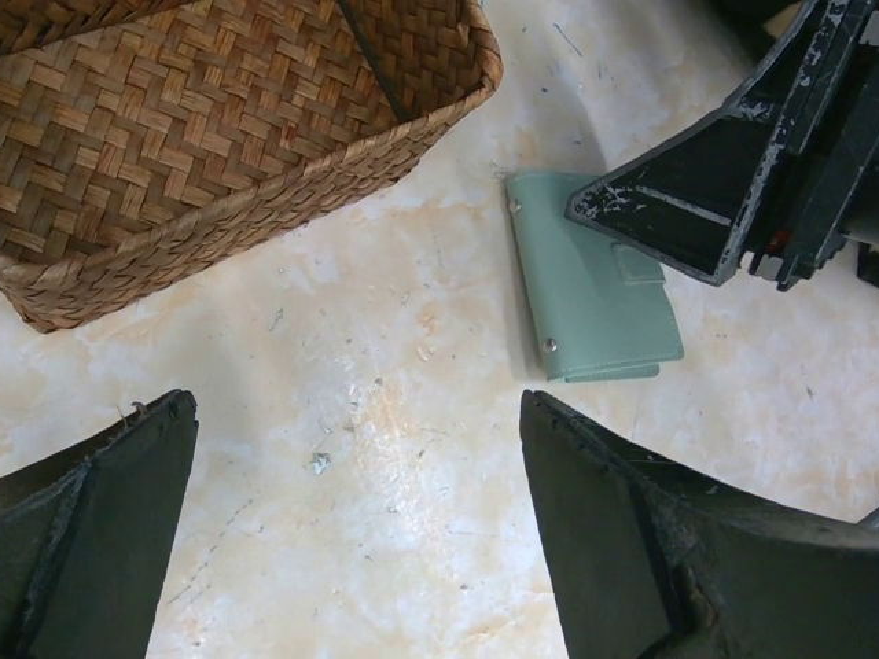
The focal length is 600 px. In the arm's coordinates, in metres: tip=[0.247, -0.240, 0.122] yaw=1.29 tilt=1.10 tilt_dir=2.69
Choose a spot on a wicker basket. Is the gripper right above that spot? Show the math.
Wicker basket: at (133, 133)
Where the gripper would land: (273, 424)
Gap right in the picture ≈ -0.065 m
Gap up in the picture ≈ 0.117 m
Picture right, in the arm's axes = (cos(yaw), sin(yaw)) = (cos(1.29), sin(1.29)) = (0.277, 0.961)
Picture up, in the arm's axes = (-sin(yaw), cos(yaw)) = (-0.961, 0.277)
Move = gap right × picture right + gap up × picture up = -0.065 × (0.277, 0.961) + 0.117 × (-0.961, 0.277) = (-0.130, -0.030) m
Target = tip + move = (0.247, -0.240) + (-0.130, -0.030) = (0.117, -0.270) m
Distance to move = √((-0.130)² + (-0.030)²) = 0.133 m
Lined up (within 0.02 m)? 0.133 ≥ 0.02, so no
